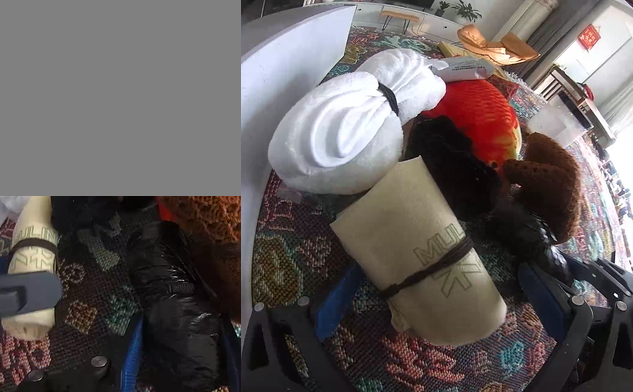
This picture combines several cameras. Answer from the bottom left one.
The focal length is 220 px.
<question>Find the distance between the black plastic-wrapped roll seen at (178,313) and the camera.</question>
<answer>Its depth is about 106 mm.</answer>
<question>Find the distance between the spot at (239,379) and the camera.</question>
<answer>Its depth is about 69 mm.</answer>
<question>Find the distance between the brown knitted roll seen at (234,228) and the camera.</question>
<answer>Its depth is about 79 mm.</answer>
<question>Find the distance between the spot at (112,362) and the camera.</question>
<answer>Its depth is about 87 mm.</answer>
<question>Find the distance between the spot at (34,214) and the camera.</question>
<answer>Its depth is about 145 mm.</answer>
<question>Find the distance between the spot at (92,374) and the camera.</question>
<answer>Its depth is about 80 mm.</answer>
<question>am i right that the spot at (14,337) is further from camera than the spot at (67,390)</question>
<answer>yep</answer>
